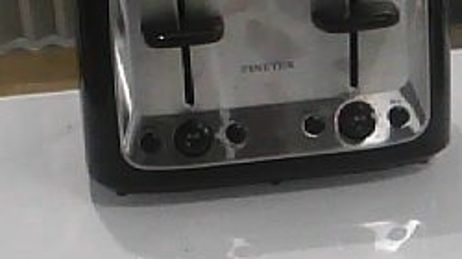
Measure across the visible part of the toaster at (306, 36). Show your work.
Physical span ~ 24.9 cm
Opposite edges: (80, 54), (446, 26)
Span in the image = sqrt((446 - 80)**2 + (54 - 26)**2) = 367 px
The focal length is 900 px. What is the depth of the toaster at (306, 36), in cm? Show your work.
Distance from the camera = focal length * physical span / span in the image = 900 * 24.9 / 367 = 61.1 cm
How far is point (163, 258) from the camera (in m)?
0.572
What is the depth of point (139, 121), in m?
0.627
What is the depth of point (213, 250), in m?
0.575
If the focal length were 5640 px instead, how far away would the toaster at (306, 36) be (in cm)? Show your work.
Distance from the camera = focal length * physical span / span in the image = 5640 * 24.9 / 367 = 382.7 cm
